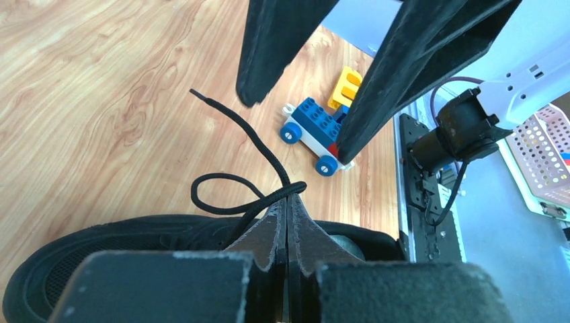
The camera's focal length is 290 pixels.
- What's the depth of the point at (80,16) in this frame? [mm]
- 330 mm.
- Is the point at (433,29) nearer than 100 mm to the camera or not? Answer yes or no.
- Yes.
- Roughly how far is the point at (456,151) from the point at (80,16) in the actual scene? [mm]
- 521 mm.
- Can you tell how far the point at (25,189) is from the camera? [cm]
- 23.1 cm.
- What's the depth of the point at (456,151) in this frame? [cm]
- 42.9 cm.
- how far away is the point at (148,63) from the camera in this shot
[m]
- 0.344 m.
